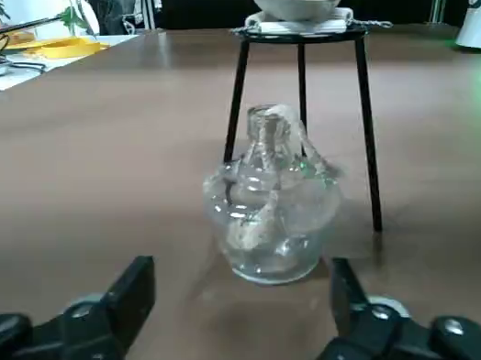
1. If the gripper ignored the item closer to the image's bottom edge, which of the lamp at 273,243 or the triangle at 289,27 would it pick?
the triangle
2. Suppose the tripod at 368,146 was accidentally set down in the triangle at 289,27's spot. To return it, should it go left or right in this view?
right
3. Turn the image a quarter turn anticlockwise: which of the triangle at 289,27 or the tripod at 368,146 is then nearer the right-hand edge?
the tripod
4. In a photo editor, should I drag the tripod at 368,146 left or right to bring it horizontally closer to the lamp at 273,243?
left
